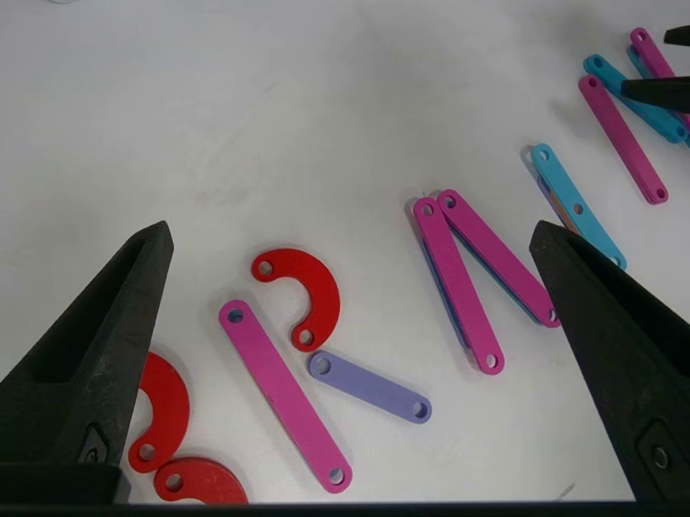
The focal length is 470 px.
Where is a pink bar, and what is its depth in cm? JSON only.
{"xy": [272, 375], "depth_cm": 27.4}
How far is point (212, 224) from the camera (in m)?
0.296
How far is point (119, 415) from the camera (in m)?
0.089
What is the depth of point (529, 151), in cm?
37.2
